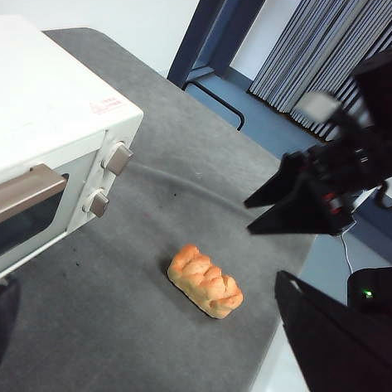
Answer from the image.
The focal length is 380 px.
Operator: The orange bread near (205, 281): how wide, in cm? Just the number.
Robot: 5.8
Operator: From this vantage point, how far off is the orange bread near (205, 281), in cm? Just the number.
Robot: 49.2
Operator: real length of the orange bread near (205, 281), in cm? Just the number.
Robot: 10.2
